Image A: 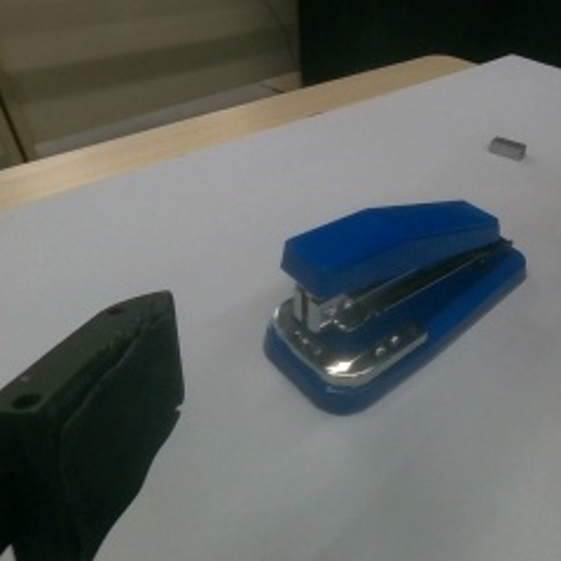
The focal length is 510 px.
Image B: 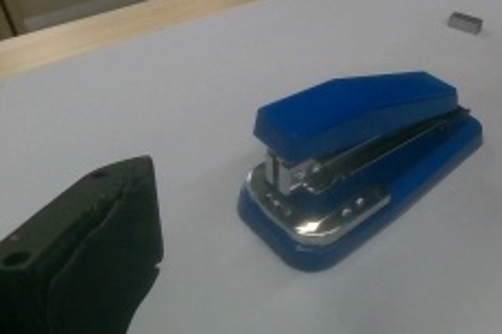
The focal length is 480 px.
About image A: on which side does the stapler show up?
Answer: right
